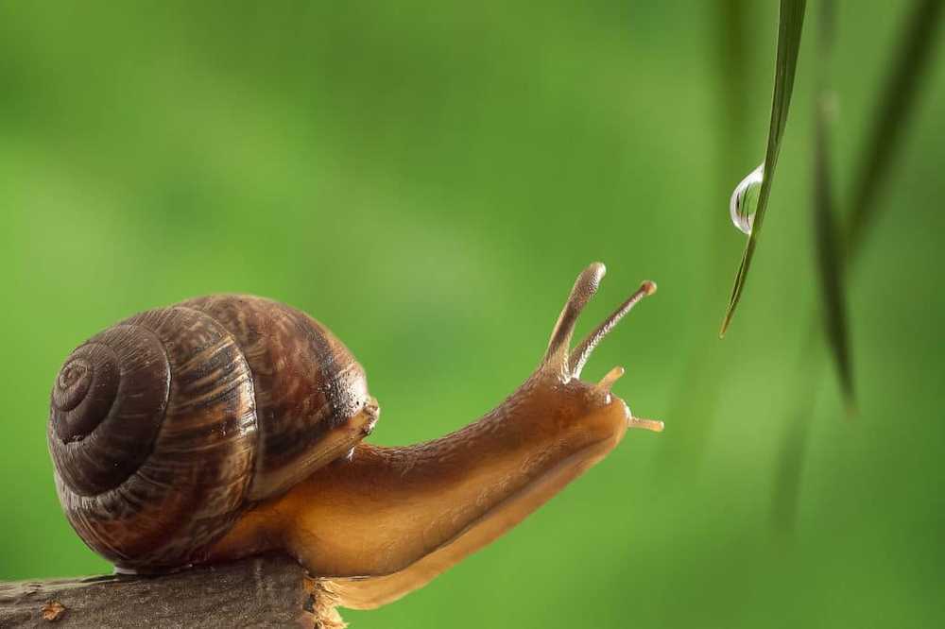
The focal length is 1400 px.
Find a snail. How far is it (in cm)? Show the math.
Location: (298, 447)
Edge pixels: (52, 442), (661, 428)
Size in the image = √((661 - 52)² + (442 - 428)²) = 609 px
Physical size ≈ 4.0 cm
Depth = focal length × physical size / size in the image = 1400 × 4.0 / 609 = 9.2 cm
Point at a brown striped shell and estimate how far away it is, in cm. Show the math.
Location: (193, 422)
Edge pixels: (60, 499), (337, 340)
Size in the image = √((337 - 60)² + (499 - 340)²) = 319 px
Physical size ≈ 2.0 cm
Depth = focal length × physical size / size in the image = 1400 × 2.0 / 319 = 8.8 cm
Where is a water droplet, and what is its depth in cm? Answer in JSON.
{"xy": [746, 199], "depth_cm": 7.6}
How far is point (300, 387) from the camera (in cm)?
9.1
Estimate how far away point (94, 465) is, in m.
0.089
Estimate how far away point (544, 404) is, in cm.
9.9
